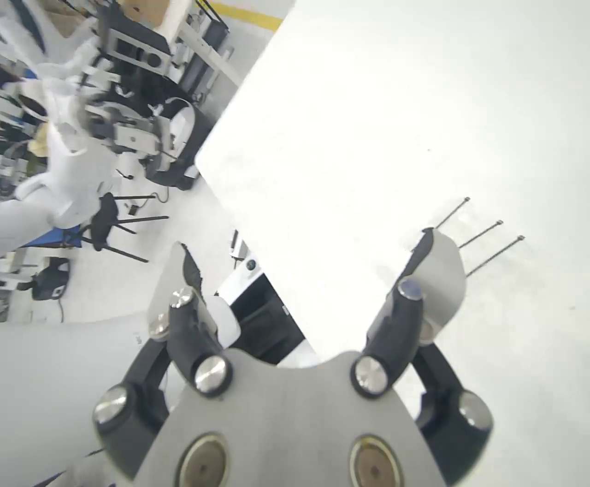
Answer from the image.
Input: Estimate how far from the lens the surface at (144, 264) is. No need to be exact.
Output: Approx. 217 cm.
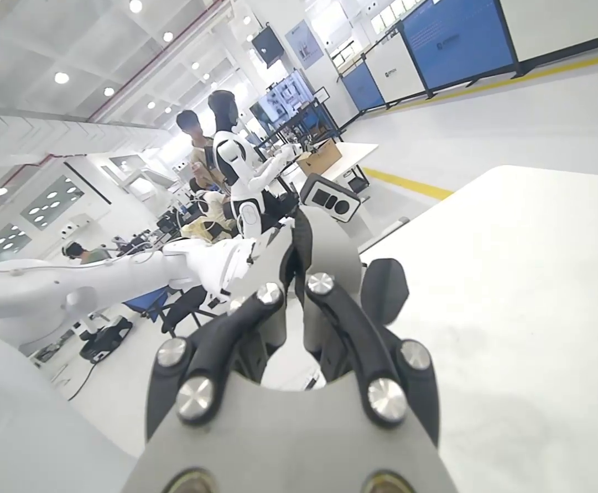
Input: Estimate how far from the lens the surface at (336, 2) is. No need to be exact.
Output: Approx. 454 cm.
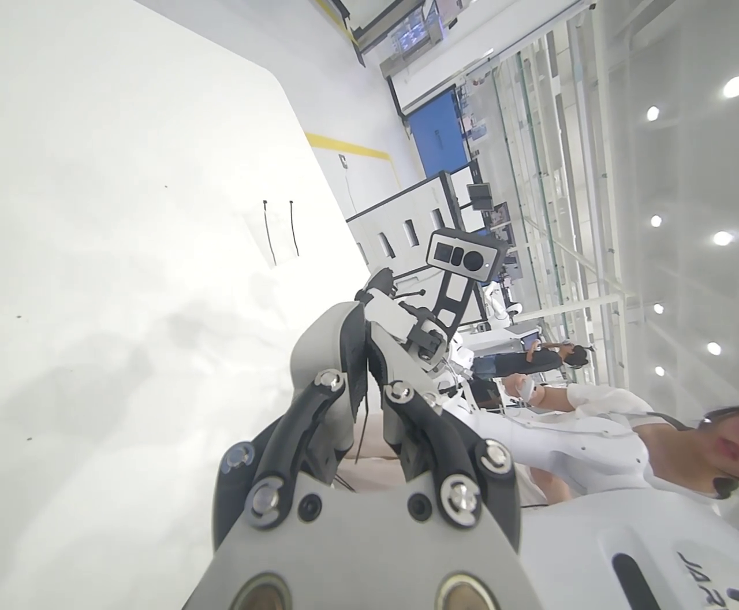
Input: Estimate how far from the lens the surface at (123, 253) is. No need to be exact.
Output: Approx. 26 cm.
